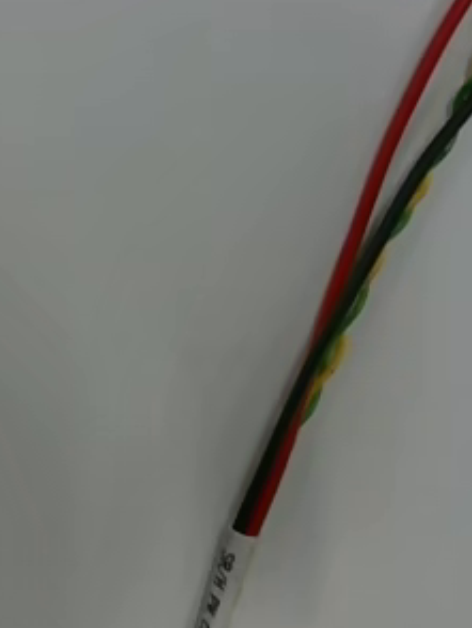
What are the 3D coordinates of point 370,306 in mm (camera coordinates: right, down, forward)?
(18, -1, 118)

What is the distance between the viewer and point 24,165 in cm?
11.0

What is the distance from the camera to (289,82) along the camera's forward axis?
111 millimetres

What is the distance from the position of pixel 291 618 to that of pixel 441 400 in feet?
0.129

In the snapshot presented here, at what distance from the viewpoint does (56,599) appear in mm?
121

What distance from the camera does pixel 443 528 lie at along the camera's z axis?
124 millimetres

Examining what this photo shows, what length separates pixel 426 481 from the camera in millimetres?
123

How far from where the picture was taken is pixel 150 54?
4.30 inches

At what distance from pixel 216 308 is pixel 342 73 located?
0.034 m

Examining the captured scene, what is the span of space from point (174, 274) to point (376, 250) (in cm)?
2.7

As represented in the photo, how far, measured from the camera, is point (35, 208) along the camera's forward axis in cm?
11.1

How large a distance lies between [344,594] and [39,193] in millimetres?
73

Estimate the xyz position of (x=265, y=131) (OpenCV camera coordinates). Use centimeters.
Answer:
(0.4, -2.3, 11.2)

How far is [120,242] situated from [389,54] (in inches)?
1.63

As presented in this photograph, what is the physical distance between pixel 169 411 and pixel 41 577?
0.105ft

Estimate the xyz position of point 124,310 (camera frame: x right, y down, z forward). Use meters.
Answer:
(-0.015, 0.000, 0.115)

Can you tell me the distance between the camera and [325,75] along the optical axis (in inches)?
4.40

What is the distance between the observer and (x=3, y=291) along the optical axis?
113 mm
